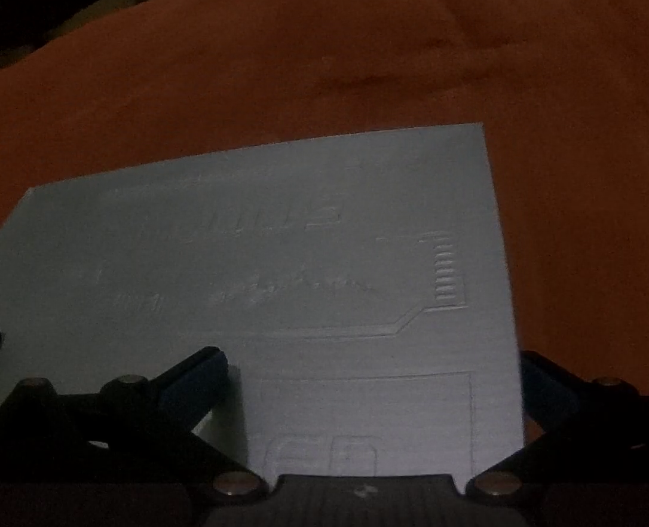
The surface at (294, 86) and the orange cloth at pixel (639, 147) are 30.7 cm apart.
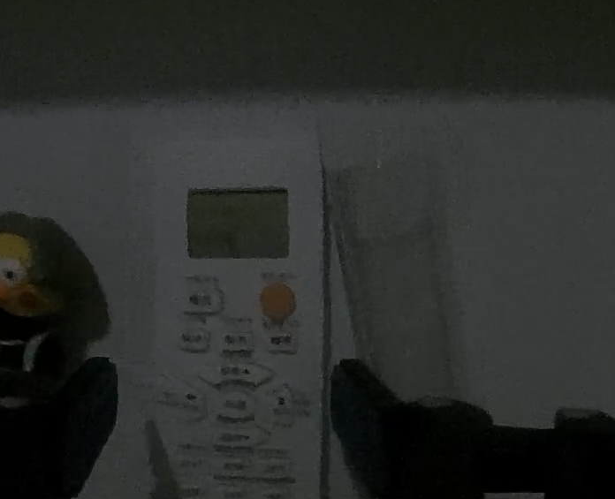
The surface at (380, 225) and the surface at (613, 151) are 7.7 cm apart.
